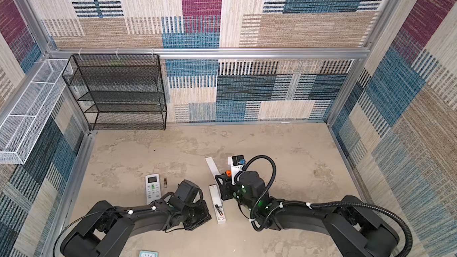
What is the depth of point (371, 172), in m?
1.000
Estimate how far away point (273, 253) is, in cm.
84.9
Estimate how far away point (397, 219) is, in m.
0.445
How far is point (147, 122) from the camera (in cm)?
126.0
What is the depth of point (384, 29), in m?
0.907
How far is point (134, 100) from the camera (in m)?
1.168
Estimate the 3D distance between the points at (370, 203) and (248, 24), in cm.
83.7
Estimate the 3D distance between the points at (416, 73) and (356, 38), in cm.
28.0
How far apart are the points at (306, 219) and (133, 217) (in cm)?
38.3
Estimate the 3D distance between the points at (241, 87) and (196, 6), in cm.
39.9
